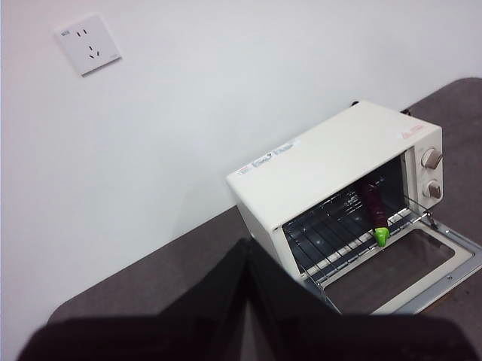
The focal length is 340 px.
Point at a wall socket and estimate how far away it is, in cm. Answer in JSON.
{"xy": [86, 40], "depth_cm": 65.5}
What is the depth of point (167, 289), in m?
0.790
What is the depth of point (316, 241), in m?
0.705
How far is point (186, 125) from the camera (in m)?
0.803
